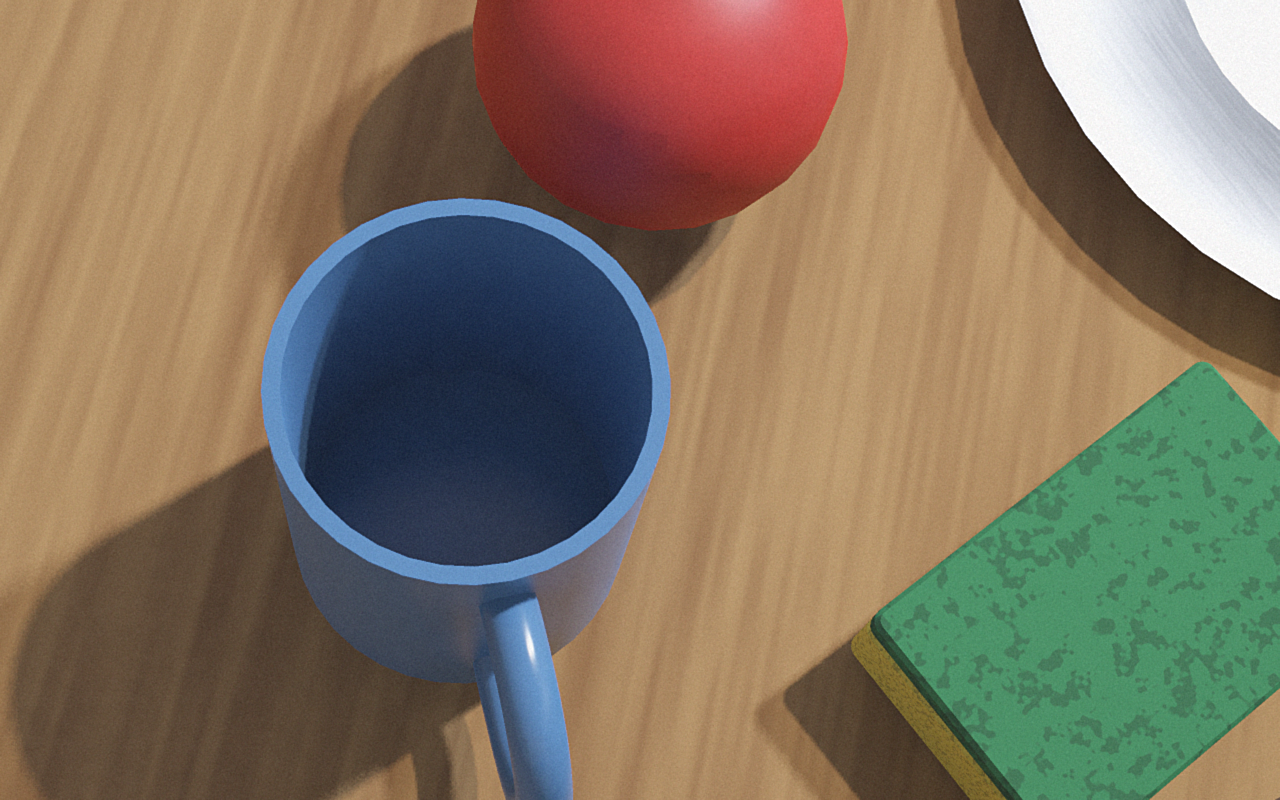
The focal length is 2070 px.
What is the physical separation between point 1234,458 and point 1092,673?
0.054 m

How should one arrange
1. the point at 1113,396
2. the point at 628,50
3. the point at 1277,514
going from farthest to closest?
the point at 1113,396
the point at 1277,514
the point at 628,50

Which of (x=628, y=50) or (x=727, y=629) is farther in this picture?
(x=727, y=629)

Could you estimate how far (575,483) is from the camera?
420mm

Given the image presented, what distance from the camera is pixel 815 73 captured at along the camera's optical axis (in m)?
0.398

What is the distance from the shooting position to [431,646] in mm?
377

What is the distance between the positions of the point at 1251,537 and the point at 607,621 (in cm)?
12.8

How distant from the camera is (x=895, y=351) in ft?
1.444

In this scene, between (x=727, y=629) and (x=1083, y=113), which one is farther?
(x=1083, y=113)

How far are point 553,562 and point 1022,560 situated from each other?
11.1 cm

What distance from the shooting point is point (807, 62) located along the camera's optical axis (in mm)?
395

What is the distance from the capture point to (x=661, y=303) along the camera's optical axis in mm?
439

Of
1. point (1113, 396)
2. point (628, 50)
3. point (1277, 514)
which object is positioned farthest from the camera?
point (1113, 396)

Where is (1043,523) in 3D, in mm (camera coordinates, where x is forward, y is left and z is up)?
(404, -79, -24)

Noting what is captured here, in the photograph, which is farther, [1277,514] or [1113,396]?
[1113,396]

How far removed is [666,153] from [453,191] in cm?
6.8

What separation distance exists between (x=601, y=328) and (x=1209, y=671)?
136mm

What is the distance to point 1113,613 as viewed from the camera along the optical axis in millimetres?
399

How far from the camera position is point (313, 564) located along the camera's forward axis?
1.213 ft

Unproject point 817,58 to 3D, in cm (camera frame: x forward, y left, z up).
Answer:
(39.8, -3.4, 6.6)

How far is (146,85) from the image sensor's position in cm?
44.3

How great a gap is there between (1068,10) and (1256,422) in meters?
0.103

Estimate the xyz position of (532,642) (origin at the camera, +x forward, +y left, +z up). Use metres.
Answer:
(0.338, 0.018, -0.040)
